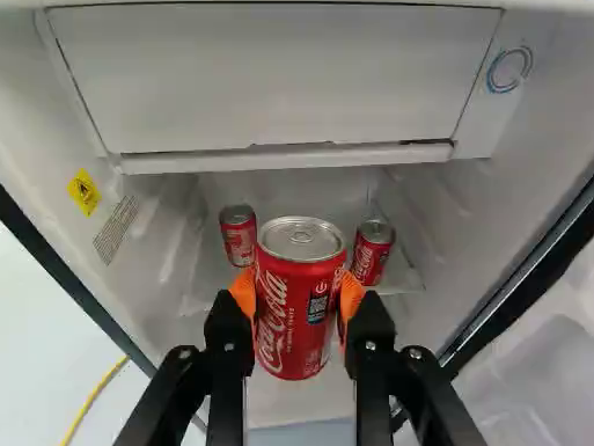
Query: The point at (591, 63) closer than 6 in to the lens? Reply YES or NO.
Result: NO
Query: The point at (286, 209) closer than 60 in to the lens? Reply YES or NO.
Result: YES
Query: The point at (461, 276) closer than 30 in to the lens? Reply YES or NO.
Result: YES
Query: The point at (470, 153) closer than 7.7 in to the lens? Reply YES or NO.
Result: NO
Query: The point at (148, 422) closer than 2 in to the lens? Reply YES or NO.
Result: NO
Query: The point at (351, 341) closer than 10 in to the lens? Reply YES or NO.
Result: YES
